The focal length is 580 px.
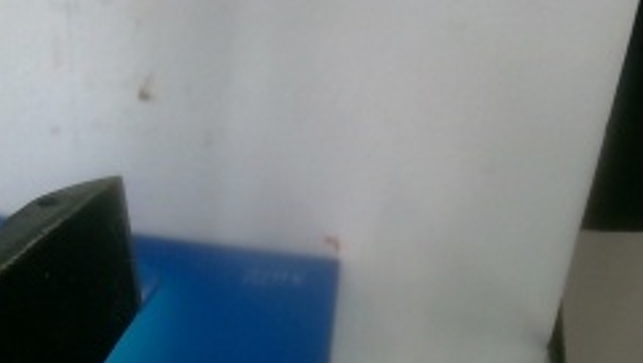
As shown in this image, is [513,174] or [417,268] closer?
[513,174]

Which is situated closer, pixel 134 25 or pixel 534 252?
pixel 134 25

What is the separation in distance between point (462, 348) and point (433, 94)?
0.165 m

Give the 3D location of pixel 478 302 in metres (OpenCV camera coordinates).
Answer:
(0.098, 0.075, 0.352)

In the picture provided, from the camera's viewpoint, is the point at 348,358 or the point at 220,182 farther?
the point at 348,358

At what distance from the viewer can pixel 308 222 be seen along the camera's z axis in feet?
1.118

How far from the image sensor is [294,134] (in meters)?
0.323

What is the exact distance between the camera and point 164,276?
12.20 inches

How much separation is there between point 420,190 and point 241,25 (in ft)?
0.439

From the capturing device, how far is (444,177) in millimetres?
325

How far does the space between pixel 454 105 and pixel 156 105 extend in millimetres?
164

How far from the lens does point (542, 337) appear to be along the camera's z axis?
1.173 feet

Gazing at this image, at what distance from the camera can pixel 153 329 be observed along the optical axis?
26.8 centimetres

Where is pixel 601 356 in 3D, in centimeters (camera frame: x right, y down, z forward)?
(53.3, 33.2, 106.4)

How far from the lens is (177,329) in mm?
270

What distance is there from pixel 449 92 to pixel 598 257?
0.826 m

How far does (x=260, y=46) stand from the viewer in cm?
30.8

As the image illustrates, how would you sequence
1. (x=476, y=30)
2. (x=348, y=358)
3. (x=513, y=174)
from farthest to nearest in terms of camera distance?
(x=348, y=358) → (x=513, y=174) → (x=476, y=30)

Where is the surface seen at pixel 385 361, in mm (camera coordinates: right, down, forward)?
(42, 116, 371)

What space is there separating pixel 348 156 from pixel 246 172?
0.192 feet

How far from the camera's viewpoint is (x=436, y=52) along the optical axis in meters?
0.302

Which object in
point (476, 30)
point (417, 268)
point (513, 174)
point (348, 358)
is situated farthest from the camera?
point (348, 358)

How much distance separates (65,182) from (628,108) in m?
0.365
